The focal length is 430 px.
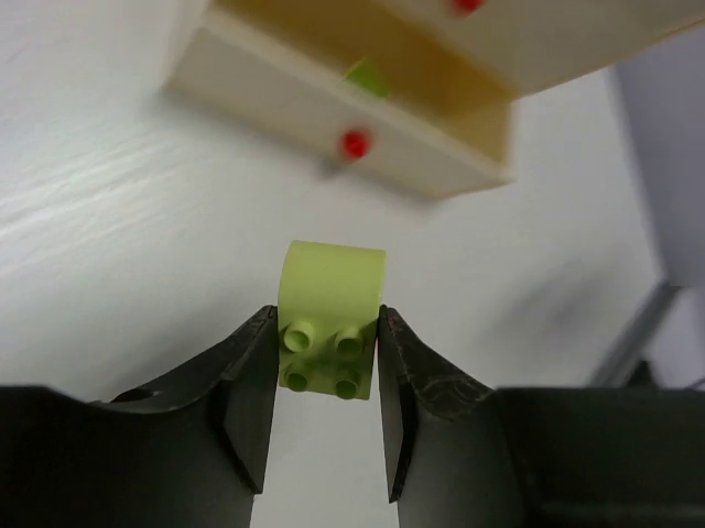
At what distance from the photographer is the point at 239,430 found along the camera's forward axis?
0.296ft

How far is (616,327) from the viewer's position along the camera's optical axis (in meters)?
0.563

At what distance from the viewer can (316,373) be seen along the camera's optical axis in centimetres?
14.1

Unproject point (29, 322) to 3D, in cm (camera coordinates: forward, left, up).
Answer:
(20.8, 15.3, -2.7)

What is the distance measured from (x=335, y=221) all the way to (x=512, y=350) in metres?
0.239

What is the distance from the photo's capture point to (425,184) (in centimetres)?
33.9

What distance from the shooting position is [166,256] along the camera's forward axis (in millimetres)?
245

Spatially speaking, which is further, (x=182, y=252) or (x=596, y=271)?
(x=596, y=271)

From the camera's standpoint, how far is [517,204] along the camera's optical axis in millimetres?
443

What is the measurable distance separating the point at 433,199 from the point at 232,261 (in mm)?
188

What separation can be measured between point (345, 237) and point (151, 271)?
0.443 feet

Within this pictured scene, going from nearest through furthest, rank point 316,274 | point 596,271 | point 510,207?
point 316,274 < point 510,207 < point 596,271

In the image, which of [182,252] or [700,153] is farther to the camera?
[700,153]

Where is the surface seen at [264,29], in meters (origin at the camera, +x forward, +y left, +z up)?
(0.280, 0.052, 0.156)

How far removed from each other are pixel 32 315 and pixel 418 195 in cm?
27.6

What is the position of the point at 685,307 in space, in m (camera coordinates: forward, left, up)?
(0.684, -0.546, -0.063)

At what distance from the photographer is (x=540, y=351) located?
458 mm

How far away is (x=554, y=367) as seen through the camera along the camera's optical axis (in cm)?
47.3

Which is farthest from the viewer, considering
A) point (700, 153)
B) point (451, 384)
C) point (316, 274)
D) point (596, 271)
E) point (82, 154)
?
point (700, 153)

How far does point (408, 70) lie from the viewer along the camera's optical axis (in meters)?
0.344

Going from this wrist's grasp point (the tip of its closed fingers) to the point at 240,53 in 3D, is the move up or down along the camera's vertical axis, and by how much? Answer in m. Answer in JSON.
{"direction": "up", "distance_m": 0.119}

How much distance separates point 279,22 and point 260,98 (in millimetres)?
81

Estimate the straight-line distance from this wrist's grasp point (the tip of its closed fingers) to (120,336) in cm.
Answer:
14.2

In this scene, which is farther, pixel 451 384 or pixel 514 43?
pixel 514 43

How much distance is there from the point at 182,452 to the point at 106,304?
196 millimetres

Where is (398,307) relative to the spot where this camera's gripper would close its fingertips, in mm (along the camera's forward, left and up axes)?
(195, -48, -14)

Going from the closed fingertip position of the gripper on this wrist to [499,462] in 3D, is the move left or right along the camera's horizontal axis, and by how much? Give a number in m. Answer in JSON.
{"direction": "right", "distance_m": 0.019}
